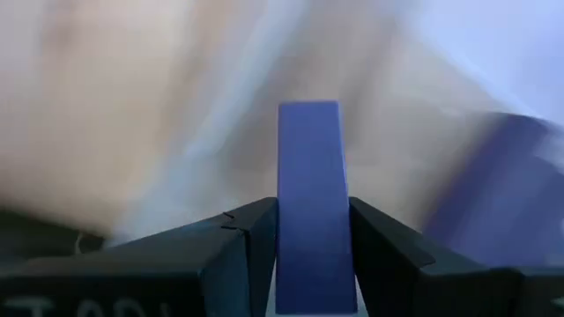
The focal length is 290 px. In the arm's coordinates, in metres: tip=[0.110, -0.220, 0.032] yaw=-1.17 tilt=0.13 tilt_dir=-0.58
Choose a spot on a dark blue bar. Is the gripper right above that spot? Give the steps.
Dark blue bar: pixel (310, 207)
Where the gripper would land: (311, 211)
Error right in the image ≈ -0.003 m
Error up in the image ≈ 0.008 m
Image right, in the arm's axes = (cos(yaw), sin(yaw)) = (cos(-1.17), sin(-1.17)) = (0.390, -0.921)
Image up, in the arm's axes = (-sin(yaw), cos(yaw)) = (0.921, 0.390)
Move = error right * image right + error up * image up = -0.003 * (0.390, -0.921) + 0.008 * (0.921, 0.390) = (0.006, 0.006) m
New position = tip + move = (0.110, -0.220) + (0.006, 0.006) = (0.116, -0.214) m
Distance to move = sqrt(0.006^2 + 0.006^2) = 0.008 m
Lined up (within 0.02 m)? 0.008 < 0.02, so yes
